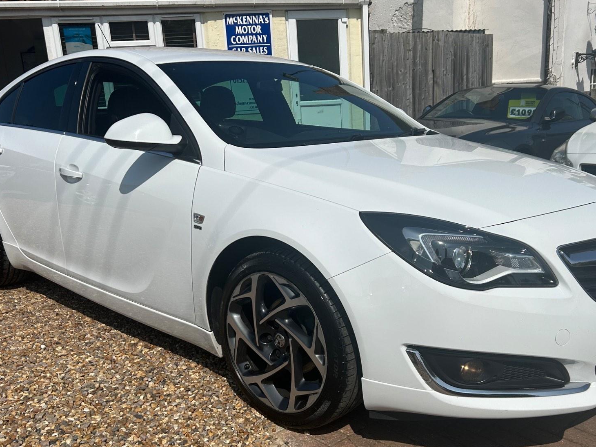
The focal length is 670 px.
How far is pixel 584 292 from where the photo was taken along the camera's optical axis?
2530 mm

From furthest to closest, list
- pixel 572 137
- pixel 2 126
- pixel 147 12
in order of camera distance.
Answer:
pixel 147 12 > pixel 572 137 > pixel 2 126

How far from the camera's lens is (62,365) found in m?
3.75

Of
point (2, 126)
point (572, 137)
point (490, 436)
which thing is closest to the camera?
point (490, 436)

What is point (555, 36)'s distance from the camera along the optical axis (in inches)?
697

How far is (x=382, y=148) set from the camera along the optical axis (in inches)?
135

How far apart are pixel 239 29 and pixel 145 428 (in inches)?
331

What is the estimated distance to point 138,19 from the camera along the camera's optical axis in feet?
33.4

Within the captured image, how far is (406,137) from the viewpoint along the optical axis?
3.80 m

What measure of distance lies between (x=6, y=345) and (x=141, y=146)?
1698 mm

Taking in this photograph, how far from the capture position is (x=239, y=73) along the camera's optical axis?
390cm

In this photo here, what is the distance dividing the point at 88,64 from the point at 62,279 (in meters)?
1.29

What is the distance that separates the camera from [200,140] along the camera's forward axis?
3253 mm

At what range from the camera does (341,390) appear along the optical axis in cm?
268

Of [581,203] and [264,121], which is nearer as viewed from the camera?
[581,203]

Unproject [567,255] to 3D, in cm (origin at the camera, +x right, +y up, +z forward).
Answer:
(104, -12, 256)

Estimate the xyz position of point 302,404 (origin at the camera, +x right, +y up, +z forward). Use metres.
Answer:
(0.02, -0.78, 2.90)

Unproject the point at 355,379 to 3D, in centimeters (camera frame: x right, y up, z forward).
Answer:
(23, -62, 266)

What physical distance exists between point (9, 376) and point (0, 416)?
465 mm

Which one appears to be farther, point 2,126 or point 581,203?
point 2,126

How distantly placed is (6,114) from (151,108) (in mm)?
1675

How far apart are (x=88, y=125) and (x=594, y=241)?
9.09 ft
